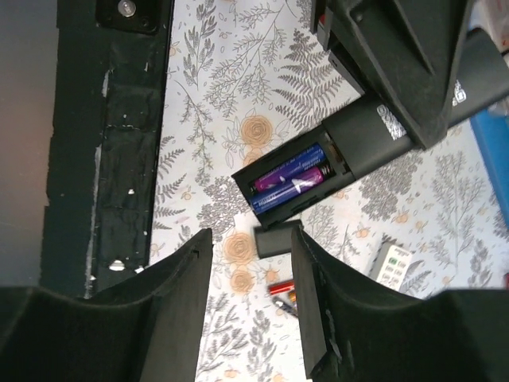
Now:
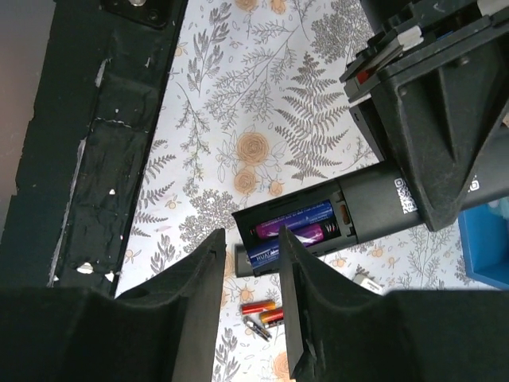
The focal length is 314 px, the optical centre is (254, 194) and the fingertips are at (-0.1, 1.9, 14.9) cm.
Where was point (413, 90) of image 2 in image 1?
[372, 15]
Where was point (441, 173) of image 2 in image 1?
[419, 89]
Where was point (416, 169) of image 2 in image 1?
[391, 89]
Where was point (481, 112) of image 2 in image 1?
[447, 17]
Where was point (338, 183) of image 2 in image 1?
[322, 124]
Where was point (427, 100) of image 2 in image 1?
[388, 21]
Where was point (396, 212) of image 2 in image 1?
[386, 140]
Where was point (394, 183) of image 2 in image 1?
[377, 111]
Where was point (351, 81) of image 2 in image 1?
[318, 27]
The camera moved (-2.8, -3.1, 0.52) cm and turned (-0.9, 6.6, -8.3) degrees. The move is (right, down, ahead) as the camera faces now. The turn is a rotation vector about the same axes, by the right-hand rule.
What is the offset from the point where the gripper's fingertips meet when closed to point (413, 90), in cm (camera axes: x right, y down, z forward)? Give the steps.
Match in image 1: (372, 15)
Lens distortion: small
Corrected for the turn = (372, 15) rotated by (0.9, -6.6, 8.3) degrees = (357, 32)
Disparity in y = 32 - 90 = -58 px
Pixels from centre = 32 - 194 = -162 px
Depth = (focal length * move down - pixels from centre * move ahead) / disparity = (314 * (-3.1) - (-162) * 0.52) / (-58) = (-973.4 - (-84.24)) / (-58) = -889.16 / (-58) = 15.3 cm
Right of the camera ≈ 7.9 cm
Down from the camera ≈ -5.1 cm
Offset = (right, down, depth) - fingertips = (7.9, -5.1, 15.3) - (-0.1, 1.9, 14.9) = (8.0, -7.0, 0.4) cm
Between the fingers? no
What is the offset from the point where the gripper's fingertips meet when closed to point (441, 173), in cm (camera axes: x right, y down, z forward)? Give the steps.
Match in image 1: (419, 89)
Lens distortion: small
Corrected for the turn = (419, 89) rotated by (0.9, -6.6, 8.3) degrees = (389, 111)
Disparity in y = 111 - 173 = -62 px
Pixels from centre = 111 - 194 = -83 px
Depth = (focal length * move down - pixels from centre * move ahead) / disparity = (314 * (-3.1) - (-83) * 0.52) / (-62) = (-973.4 - (-43.16)) / (-62) = -930.24 / (-62) = 15.0 cm
Right of the camera = (x - centre x) * depth / focal length = (441 - 254) * 15.0 / 314 = 8.9 cm
Down from the camera = (y - centre y) * depth / focal length = (173 - 194) * 15.0 / 314 = -1.0 cm
Offset = (right, down, depth) - fingertips = (8.9, -1.0, 15.0) - (-0.1, 1.9, 14.9) = (9.0, -2.9, 0.1) cm
Between the fingers? no
